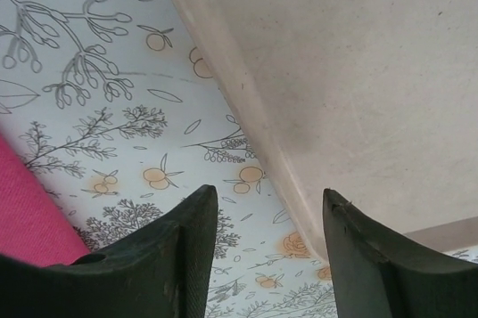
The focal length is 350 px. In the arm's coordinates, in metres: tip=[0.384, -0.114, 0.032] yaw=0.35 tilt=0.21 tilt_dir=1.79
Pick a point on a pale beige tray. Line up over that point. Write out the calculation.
Pale beige tray: at (383, 65)
Going straight down, the gripper lands at: (268, 161)
Gap right in the image ≈ 0.044 m
Gap up in the image ≈ 0.050 m
Image right, in the arm's axes = (cos(yaw), sin(yaw)) = (cos(0.35), sin(0.35)) = (0.939, 0.343)
Image up, in the arm's axes = (-sin(yaw), cos(yaw)) = (-0.343, 0.939)
Move = gap right × image right + gap up × image up = 0.044 × (0.939, 0.343) + 0.050 × (-0.343, 0.939) = (0.024, 0.062) m
New position = tip + move = (0.384, -0.114) + (0.024, 0.062) = (0.408, -0.052) m
Distance to move = √(0.024² + 0.062²) = 0.066 m
Lined up to begin with (within 0.02 m)? 0.066 ≥ 0.02, so no
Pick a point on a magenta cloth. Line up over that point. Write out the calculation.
Magenta cloth: at (26, 229)
Going straight down, the gripper lands at: (268, 161)
Gap right in the image ≈ -0.121 m
Gap up in the image ≈ -0.029 m
Image right, in the arm's axes = (cos(yaw), sin(yaw)) = (cos(0.35), sin(0.35)) = (0.939, 0.343)
Image up, in the arm's axes = (-sin(yaw), cos(yaw)) = (-0.343, 0.939)
Move = gap right × image right + gap up × image up = -0.121 × (0.939, 0.343) + (-0.029) × (-0.343, 0.939) = (-0.104, -0.069) m
New position = tip + move = (0.384, -0.114) + (-0.104, -0.069) = (0.280, -0.183) m
Distance to move = √((-0.104)² + (-0.069)²) = 0.125 m
Lined up to begin with (within 0.02 m)? 0.125 ≥ 0.02, so no
